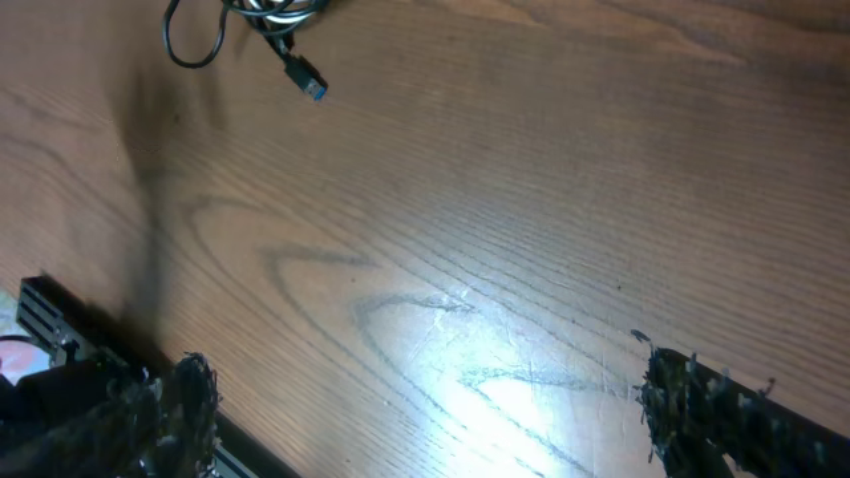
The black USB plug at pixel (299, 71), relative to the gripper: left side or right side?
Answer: Left.
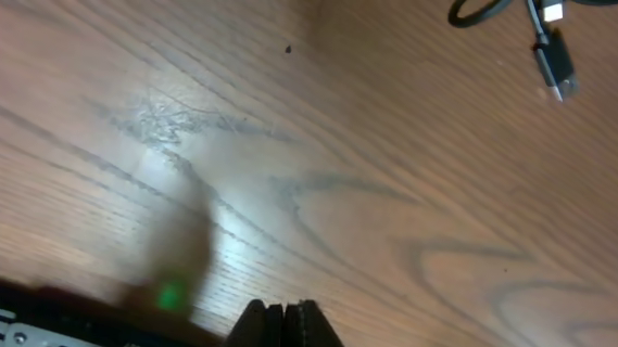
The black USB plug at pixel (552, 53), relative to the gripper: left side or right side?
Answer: Right.
